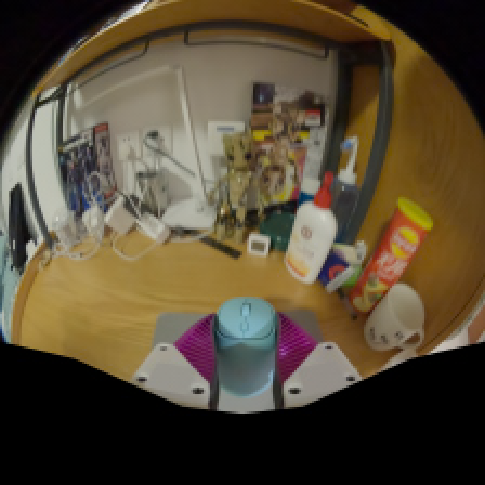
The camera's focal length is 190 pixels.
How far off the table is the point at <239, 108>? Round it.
29 centimetres
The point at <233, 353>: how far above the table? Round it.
14 centimetres
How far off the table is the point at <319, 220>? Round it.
14 centimetres
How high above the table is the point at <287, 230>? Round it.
3 centimetres
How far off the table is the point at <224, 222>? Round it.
4 centimetres
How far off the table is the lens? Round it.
27 centimetres
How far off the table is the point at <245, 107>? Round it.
29 centimetres
